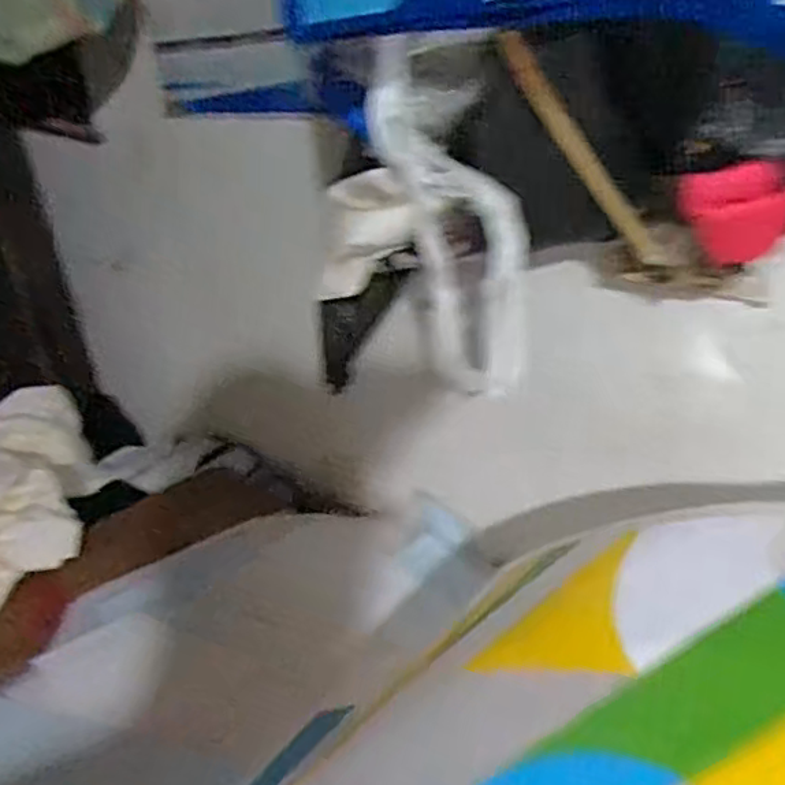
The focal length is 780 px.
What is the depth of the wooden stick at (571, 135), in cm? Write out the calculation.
Edges: (501, 32), (656, 267)
Actual span ≈ 18.1 cm
Apparent span = sqrt((656 - 501)^2 + (267 - 32)^2) = 282 px
Depth = focal length * actual span / apparent span = 780 * 18.1 / 282 = 50.1 cm
